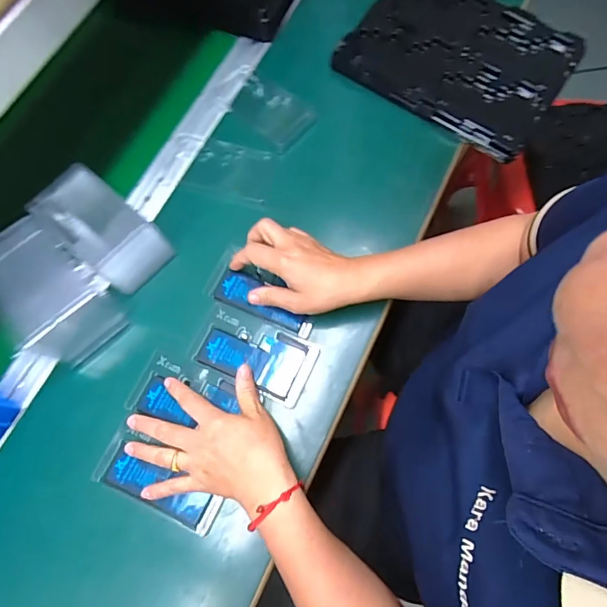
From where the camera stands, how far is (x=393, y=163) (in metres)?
0.56

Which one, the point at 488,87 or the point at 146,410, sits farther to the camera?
the point at 488,87

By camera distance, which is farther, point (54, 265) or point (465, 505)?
point (54, 265)

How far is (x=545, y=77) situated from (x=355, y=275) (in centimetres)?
37.8

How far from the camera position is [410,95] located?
54.4 centimetres

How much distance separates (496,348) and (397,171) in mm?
339

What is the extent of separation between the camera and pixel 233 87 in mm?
569

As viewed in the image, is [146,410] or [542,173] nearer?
[146,410]

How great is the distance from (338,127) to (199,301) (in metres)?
0.29

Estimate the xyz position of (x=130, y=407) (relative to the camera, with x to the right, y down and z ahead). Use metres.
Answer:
(-0.176, 0.108, 0.445)

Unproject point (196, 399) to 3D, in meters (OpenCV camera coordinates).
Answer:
(-0.102, 0.093, 0.410)

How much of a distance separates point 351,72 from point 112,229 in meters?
0.36

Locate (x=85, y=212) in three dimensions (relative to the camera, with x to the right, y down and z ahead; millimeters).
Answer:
(-238, -98, 491)

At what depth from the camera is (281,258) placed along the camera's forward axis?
0.43 meters

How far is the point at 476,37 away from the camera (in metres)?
0.56

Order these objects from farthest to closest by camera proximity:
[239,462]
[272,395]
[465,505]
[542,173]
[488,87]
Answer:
[542,173] → [488,87] → [272,395] → [239,462] → [465,505]

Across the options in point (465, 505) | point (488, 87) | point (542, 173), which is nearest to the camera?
point (465, 505)

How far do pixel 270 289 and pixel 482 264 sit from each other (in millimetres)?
223

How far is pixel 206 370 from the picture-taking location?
17.71 inches

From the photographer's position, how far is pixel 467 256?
1.415 feet

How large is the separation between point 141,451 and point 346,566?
22.1 centimetres

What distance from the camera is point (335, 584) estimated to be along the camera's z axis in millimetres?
343

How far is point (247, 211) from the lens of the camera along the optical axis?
1.758ft
